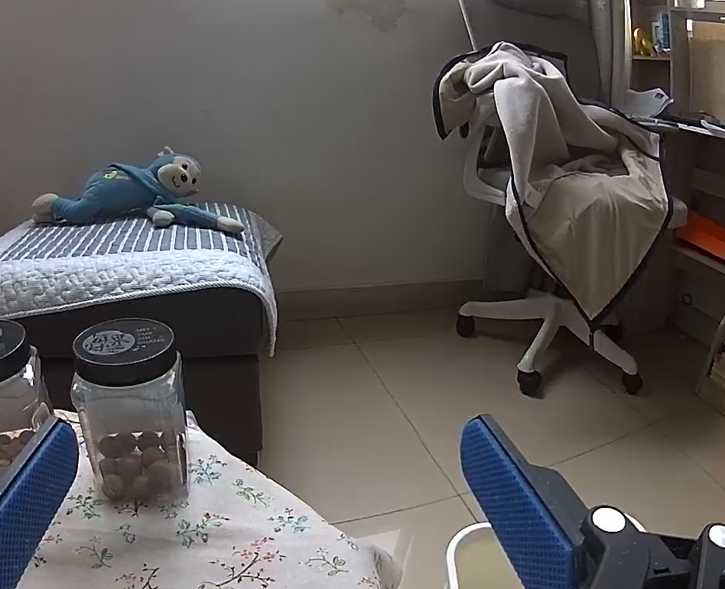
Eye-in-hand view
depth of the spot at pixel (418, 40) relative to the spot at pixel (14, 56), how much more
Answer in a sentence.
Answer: Along the optical axis, the spot at pixel (418, 40) is offset behind the spot at pixel (14, 56) by 37.6cm.
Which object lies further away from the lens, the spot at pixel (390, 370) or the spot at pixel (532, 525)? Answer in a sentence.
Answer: Of the spot at pixel (390, 370) and the spot at pixel (532, 525), the one with the larger depth is the spot at pixel (390, 370).
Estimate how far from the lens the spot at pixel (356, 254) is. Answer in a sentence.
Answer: In this image, the depth of the spot at pixel (356, 254) is roughly 138.5cm.
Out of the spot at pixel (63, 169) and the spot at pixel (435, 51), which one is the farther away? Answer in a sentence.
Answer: As for the spot at pixel (63, 169) and the spot at pixel (435, 51), the farther away is the spot at pixel (435, 51).
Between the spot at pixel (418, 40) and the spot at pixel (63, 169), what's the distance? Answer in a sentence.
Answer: The distance from the spot at pixel (418, 40) to the spot at pixel (63, 169) is 103.9cm.
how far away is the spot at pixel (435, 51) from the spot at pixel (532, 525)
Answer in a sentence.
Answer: The segment joining the spot at pixel (532, 525) and the spot at pixel (435, 51) has a length of 139.2cm.
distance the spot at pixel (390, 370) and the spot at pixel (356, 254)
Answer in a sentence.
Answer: The estimated distance from the spot at pixel (356, 254) to the spot at pixel (390, 370) is 38.8cm.
